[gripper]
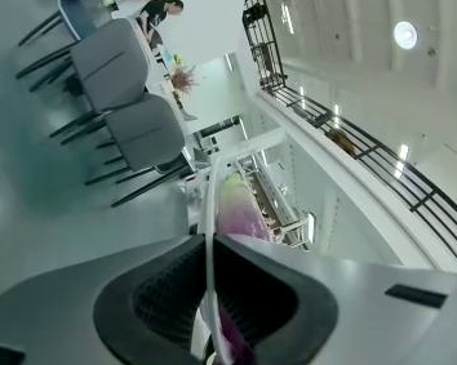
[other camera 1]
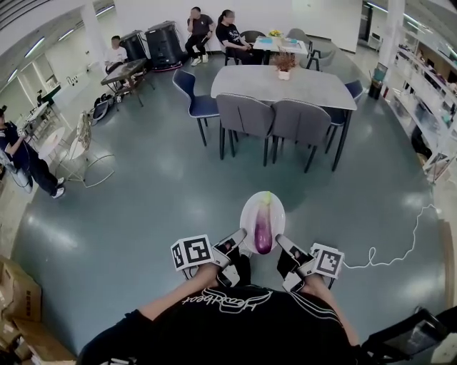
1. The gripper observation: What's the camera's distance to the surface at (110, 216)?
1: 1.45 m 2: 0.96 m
1
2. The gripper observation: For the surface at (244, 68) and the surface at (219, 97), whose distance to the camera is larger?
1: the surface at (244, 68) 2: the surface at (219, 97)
2
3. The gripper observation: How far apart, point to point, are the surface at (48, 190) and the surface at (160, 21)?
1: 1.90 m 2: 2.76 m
2
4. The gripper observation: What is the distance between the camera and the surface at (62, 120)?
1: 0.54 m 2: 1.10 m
2
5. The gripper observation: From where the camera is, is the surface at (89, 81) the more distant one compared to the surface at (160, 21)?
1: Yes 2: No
2
